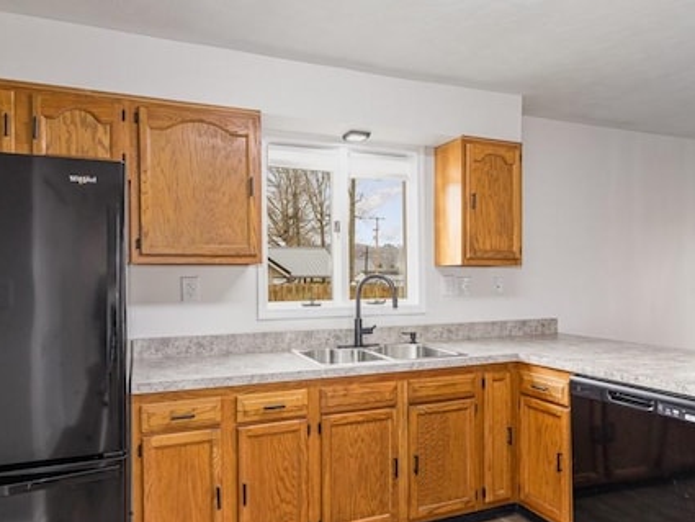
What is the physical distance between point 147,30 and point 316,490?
226cm

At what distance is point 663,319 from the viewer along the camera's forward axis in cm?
412

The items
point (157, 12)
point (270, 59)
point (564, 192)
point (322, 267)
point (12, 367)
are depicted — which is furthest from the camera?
point (564, 192)

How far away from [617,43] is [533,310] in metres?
1.77

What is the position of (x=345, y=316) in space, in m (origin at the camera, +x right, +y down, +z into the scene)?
(-0.01, 0.35, 3.05)

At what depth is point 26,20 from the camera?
220 cm

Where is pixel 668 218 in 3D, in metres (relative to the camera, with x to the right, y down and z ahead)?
(2.62, -0.34, 4.19)

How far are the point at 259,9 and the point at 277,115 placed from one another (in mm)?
580

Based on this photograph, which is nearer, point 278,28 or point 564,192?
point 278,28

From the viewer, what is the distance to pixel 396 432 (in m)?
2.41

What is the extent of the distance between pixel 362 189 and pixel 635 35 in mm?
1610

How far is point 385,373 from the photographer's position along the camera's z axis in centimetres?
239

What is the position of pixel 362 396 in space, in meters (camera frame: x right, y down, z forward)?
(0.07, 0.65, 2.35)

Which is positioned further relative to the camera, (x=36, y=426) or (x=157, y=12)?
(x=157, y=12)

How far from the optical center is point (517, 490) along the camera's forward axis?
2.70m

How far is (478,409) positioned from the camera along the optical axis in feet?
8.62

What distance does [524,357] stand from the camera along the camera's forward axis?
8.72 ft

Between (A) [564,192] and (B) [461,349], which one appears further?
(A) [564,192]

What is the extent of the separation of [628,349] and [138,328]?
262cm

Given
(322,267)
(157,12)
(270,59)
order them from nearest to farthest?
(157,12) < (270,59) < (322,267)

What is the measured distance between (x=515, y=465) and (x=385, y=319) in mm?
1092

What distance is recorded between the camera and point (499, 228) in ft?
10.1

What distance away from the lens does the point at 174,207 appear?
232 centimetres
